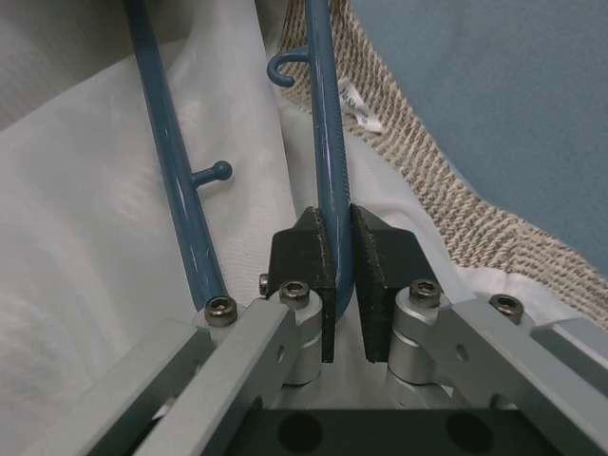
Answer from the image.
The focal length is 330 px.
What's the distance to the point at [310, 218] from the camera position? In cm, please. The depth is 15.9 cm.
